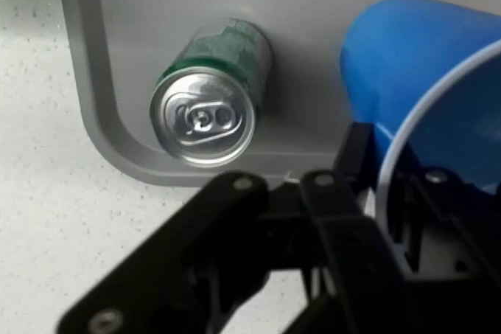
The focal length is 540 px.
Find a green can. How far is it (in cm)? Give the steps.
Location: (210, 86)
Opposite edges: (159, 78), (260, 104)
Apparent size = √((260 - 159)² + (104 - 78)²) = 104 px
Real size ≈ 5.1 cm
Distance from the camera = focal length × real size / apparent size = 540 × 5.1 / 104 = 26.5 cm
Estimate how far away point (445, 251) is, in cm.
10.9
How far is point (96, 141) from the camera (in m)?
0.382
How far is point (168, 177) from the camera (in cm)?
38.8
